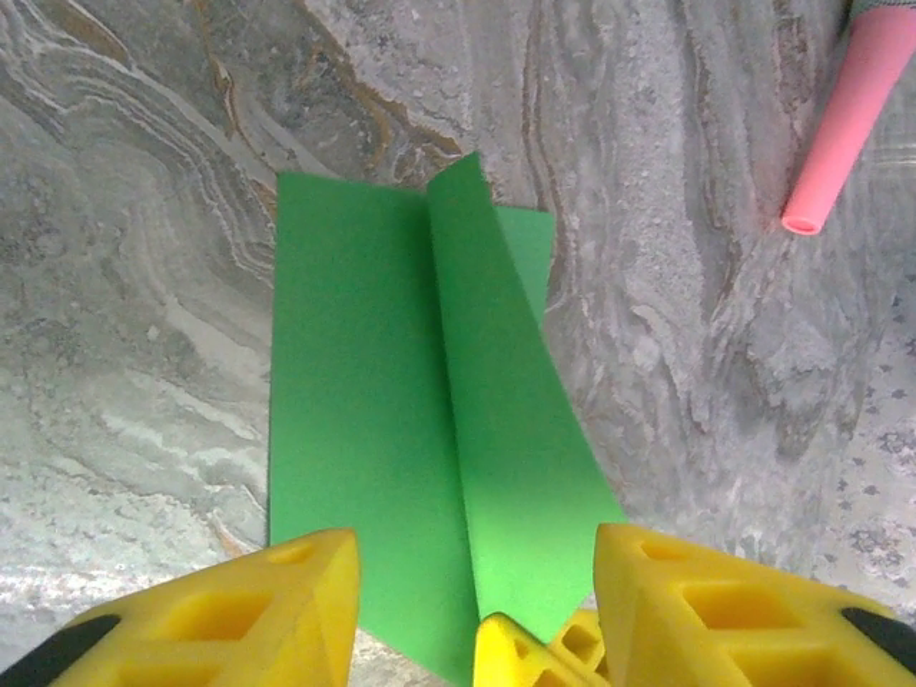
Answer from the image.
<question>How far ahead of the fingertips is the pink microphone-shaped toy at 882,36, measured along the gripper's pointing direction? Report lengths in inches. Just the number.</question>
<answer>11.8</answer>
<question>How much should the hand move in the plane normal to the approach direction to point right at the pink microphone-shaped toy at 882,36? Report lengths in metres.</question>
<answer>0.236 to the right, 0.094 up</answer>
